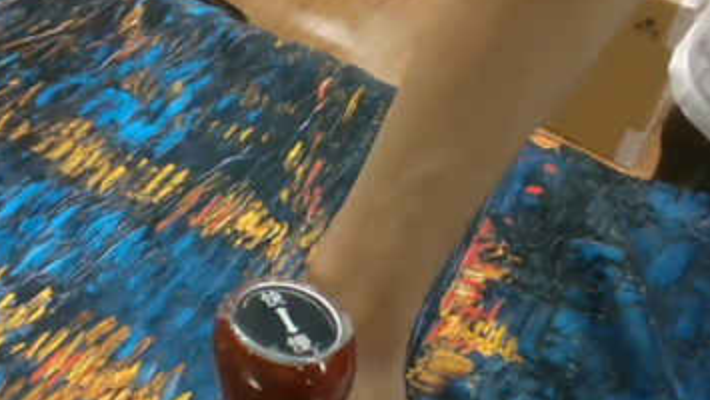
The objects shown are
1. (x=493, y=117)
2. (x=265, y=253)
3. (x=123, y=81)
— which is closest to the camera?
(x=493, y=117)

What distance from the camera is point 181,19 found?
699 millimetres

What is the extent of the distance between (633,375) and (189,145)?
1.052 ft

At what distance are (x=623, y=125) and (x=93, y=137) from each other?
115.8 centimetres

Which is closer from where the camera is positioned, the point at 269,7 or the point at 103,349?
the point at 103,349

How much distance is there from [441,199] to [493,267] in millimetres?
224

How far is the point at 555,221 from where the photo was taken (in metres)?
0.584

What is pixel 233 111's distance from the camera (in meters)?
0.640

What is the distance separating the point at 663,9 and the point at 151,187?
1.036 m

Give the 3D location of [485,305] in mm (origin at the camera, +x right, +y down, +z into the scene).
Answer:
(79, 64, 547)

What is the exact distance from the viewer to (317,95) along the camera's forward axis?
0.655 meters

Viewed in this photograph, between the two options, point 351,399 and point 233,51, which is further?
point 233,51

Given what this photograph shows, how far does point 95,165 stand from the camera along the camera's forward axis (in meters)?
0.602

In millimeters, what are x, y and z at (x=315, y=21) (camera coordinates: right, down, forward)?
(-84, -375, 1902)

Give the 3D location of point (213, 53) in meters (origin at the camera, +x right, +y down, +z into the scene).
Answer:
(-0.106, -0.110, 0.677)

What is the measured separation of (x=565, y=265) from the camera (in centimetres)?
56.2

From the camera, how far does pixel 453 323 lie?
53.7cm

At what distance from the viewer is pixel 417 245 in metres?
0.356

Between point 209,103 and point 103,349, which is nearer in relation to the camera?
point 103,349

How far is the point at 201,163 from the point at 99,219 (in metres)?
0.079

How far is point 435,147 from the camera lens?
344 millimetres

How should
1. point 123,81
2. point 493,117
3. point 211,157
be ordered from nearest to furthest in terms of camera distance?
point 493,117
point 211,157
point 123,81

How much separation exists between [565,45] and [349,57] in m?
1.529
